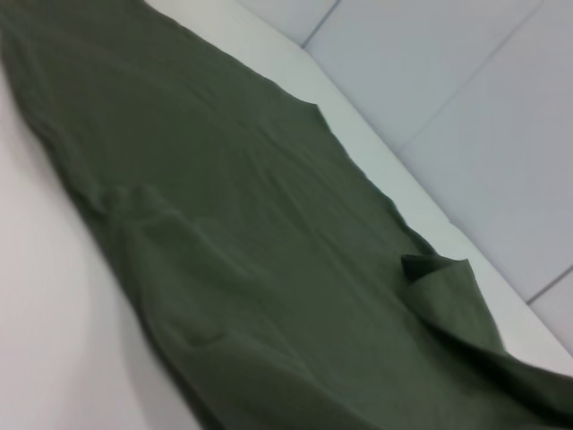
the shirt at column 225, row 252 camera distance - 34.3 cm
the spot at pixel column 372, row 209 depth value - 67.8 cm
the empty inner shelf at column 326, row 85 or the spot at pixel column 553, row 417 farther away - not found
